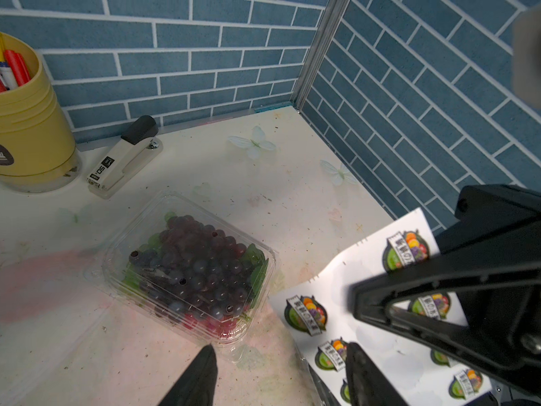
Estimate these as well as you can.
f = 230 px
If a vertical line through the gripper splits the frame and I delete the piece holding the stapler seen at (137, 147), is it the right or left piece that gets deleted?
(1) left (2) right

1

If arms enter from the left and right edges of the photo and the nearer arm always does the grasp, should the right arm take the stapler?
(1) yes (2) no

2

